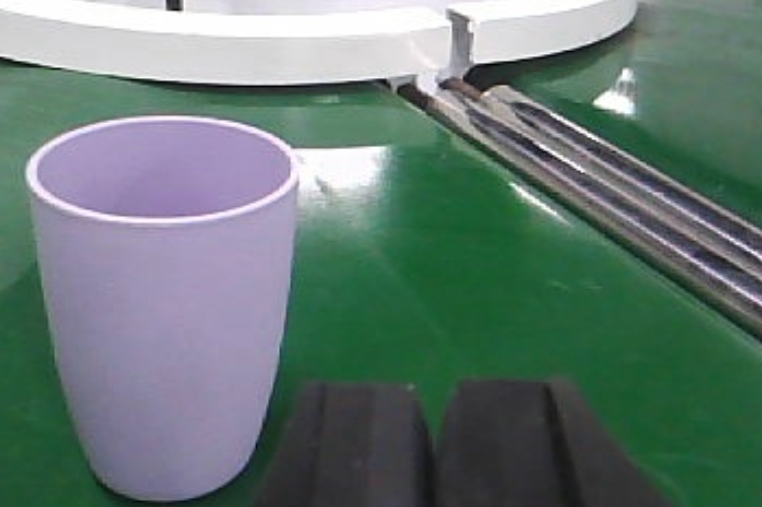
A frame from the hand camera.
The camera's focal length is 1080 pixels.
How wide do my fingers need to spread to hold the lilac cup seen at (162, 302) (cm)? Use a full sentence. In reality, the lilac cup seen at (162, 302) is 6.8 centimetres wide.
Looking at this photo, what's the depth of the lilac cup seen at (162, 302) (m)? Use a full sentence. Measured from the camera, the lilac cup seen at (162, 302) is 0.295 metres away.
